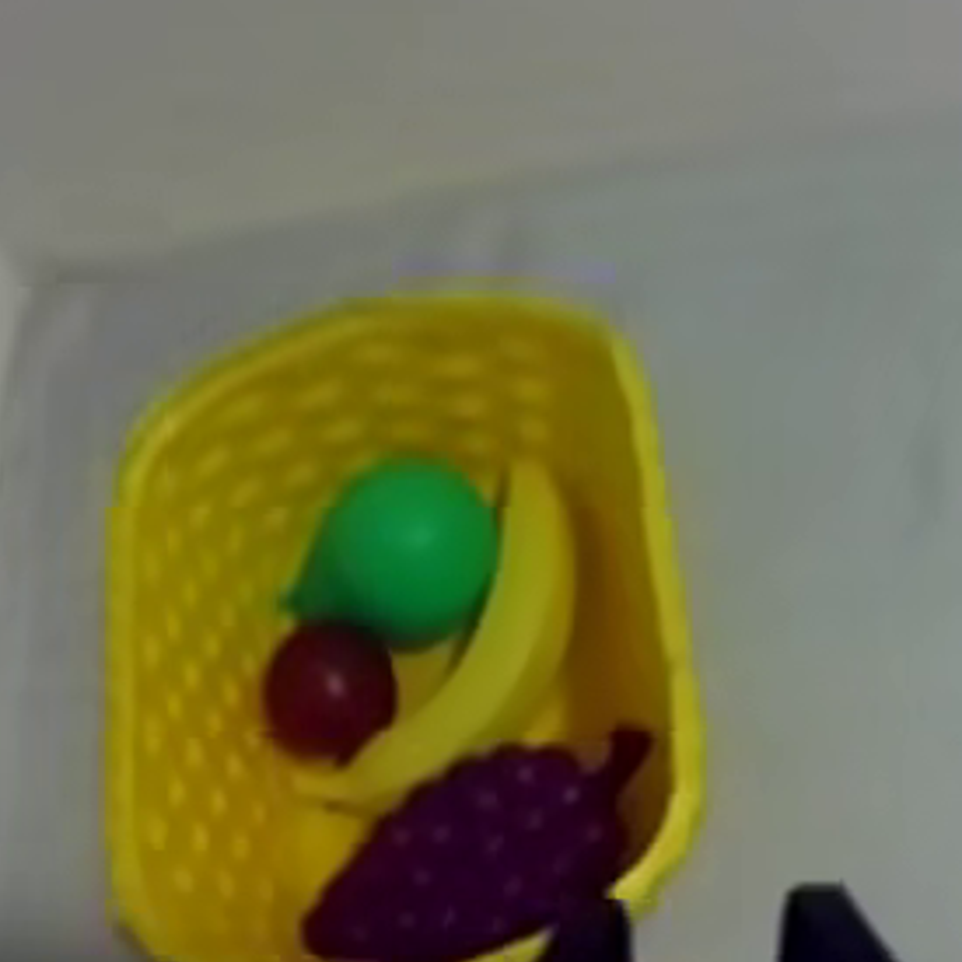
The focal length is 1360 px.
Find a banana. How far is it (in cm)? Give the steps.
Position in the image: (512, 624)
Edges: (376, 810), (565, 528)
Apparent span = √((565 - 376)² + (810 - 528)²) = 339 px
Physical span ≈ 12.3 cm
Distance = focal length · physical span / apparent span = 1360 · 12.3 / 339 = 49.3 cm
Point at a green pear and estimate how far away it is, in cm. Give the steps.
Position in the image: (400, 547)
Edges: (375, 631), (432, 459)
Apparent span = √((432 - 375)² + (631 - 459)²) = 181 px
Physical span ≈ 6.7 cm
Distance = focal length · physical span / apparent span = 1360 · 6.7 / 181 = 50.3 cm
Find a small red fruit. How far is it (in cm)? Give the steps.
Position in the image: (330, 690)
Edges: (330, 624), (330, 760)
Apparent span = 760 - 624 = 136 px
Physical span ≈ 5.0 cm
Distance = focal length · physical span / apparent span = 1360 · 5.0 / 136 = 50.0 cm
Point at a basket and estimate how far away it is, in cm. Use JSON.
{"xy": [197, 501], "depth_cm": 46.3}
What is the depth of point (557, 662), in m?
0.48
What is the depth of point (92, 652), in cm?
55.1
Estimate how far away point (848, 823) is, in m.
0.48
